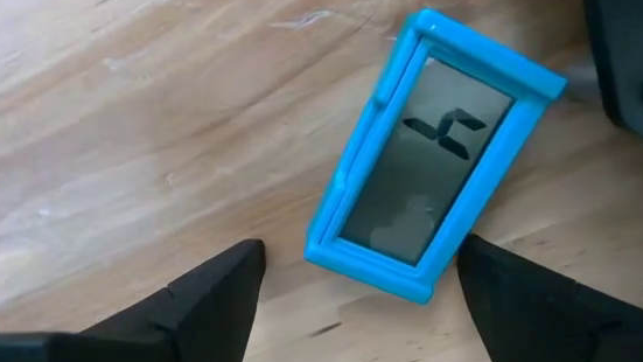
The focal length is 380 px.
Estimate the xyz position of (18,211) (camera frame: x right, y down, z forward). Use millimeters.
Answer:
(-85, 9, 106)

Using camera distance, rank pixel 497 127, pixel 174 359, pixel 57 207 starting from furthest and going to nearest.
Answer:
1. pixel 57 207
2. pixel 497 127
3. pixel 174 359

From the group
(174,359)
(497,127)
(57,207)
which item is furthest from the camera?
(57,207)

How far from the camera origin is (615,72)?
0.222 ft

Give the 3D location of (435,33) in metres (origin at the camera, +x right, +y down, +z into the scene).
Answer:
(0.024, -0.030, 0.077)

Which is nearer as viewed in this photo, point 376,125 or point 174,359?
point 174,359

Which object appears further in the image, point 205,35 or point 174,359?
point 205,35

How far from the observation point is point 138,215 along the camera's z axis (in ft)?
0.34

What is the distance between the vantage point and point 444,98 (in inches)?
3.32

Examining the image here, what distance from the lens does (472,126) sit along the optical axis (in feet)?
0.28

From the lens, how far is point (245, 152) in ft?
0.32

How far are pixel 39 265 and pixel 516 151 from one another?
0.13 metres

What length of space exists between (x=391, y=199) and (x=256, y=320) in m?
0.06

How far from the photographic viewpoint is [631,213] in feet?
0.33

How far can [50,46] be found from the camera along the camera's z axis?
0.09 meters

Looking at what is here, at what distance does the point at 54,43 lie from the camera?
9.0 cm

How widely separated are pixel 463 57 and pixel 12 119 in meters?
0.11

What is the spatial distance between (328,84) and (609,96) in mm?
58

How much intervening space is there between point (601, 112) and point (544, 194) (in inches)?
0.95

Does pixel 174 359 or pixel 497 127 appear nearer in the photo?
pixel 174 359

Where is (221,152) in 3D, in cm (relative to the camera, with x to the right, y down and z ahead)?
(-2.6, -0.7, 9.8)

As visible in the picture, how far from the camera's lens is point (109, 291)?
0.11 meters

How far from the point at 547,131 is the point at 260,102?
0.07 metres
